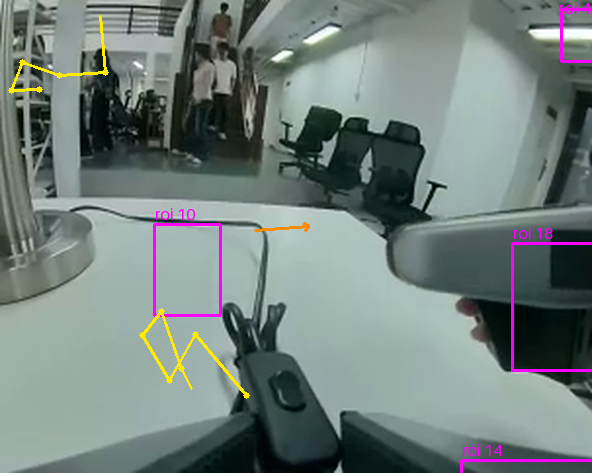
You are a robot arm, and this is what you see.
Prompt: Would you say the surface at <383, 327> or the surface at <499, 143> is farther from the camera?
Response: The surface at <499, 143>.

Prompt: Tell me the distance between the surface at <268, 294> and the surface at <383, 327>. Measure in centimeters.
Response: 10.4 centimetres.

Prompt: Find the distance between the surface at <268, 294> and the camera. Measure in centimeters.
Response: 25.3 centimetres.

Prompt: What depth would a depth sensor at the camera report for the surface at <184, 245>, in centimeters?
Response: 31.2 centimetres.

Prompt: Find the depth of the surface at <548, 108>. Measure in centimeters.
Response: 316.3 centimetres.

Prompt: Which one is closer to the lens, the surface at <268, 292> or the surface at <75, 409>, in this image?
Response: The surface at <75, 409>.

